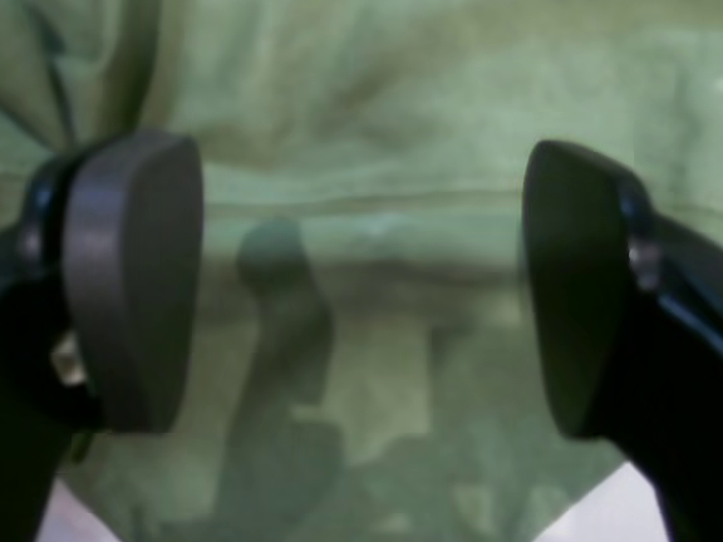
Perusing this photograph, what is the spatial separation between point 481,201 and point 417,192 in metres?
0.017

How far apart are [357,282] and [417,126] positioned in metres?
0.044

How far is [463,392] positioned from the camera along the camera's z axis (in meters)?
0.192

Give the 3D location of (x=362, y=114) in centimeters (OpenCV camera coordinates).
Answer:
(0.0, -4.2, 18.1)

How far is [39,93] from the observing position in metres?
0.165

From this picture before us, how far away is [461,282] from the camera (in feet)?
0.589

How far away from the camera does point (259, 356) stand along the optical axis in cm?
19.3

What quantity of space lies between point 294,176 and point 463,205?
0.046 metres

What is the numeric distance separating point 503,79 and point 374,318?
7.2 centimetres

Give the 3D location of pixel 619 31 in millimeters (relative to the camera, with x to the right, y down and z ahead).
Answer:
(66, -62, 175)

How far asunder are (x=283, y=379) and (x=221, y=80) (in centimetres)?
8.3

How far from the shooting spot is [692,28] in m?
0.173

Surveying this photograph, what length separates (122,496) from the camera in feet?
0.673

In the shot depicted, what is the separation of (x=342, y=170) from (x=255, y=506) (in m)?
0.099

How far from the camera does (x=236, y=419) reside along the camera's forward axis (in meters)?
0.198

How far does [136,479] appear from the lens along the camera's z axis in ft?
0.671

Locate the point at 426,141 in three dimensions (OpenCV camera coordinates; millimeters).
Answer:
(17, -34, 181)

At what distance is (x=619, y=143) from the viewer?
0.176m
